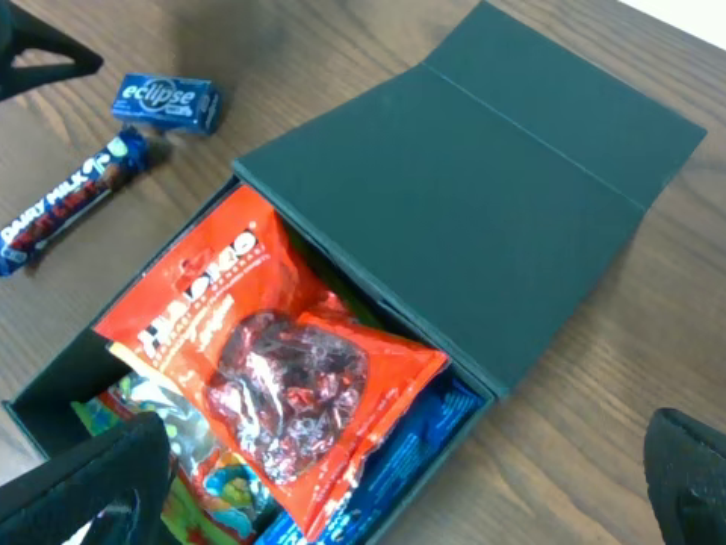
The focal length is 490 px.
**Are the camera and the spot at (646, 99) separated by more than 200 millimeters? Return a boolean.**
true

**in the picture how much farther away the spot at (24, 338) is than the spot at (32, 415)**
98 millimeters

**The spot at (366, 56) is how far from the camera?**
394 millimeters

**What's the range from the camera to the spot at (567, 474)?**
287 millimeters

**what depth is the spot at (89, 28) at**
455 millimeters

